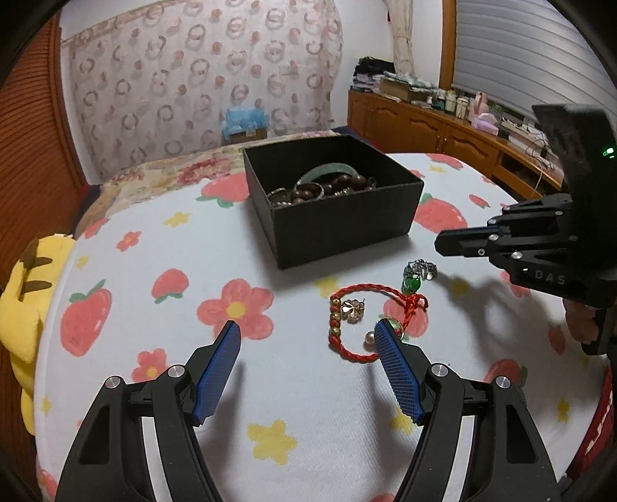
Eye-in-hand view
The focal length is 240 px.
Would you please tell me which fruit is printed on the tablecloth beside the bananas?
Sorry, no bananas; the fruits are strawberries.

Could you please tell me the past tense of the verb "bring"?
It is "brought".

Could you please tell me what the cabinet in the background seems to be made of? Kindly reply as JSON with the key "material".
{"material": "wood"}

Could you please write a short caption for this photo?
A robot gripper reaches over a cheerfully patterned table holding an open box and small pieces of jewelry.

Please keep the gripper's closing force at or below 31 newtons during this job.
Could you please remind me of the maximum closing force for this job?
31 newtons, as requested.

camera to the spot at pixel <295, 108> distance pls
Use centimetres.
About 174.8 cm from the camera.

